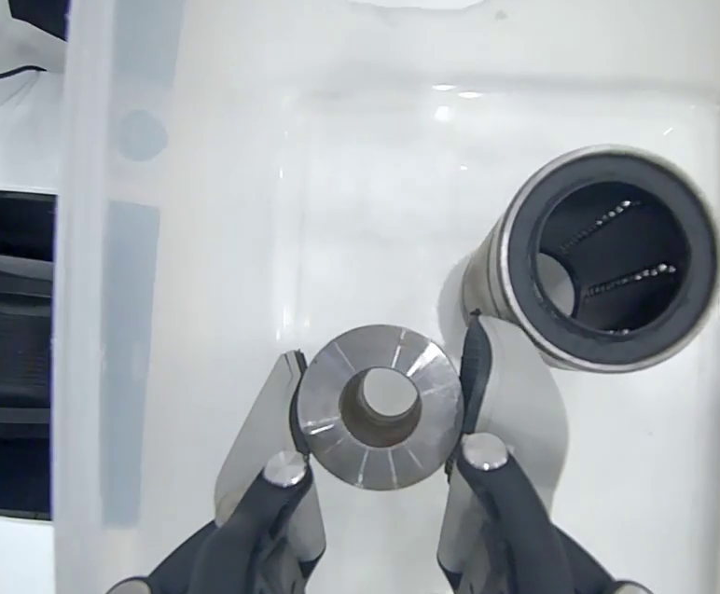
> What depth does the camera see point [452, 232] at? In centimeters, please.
17.0
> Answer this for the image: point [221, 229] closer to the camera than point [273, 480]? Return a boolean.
False
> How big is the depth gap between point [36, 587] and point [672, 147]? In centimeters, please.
25.4
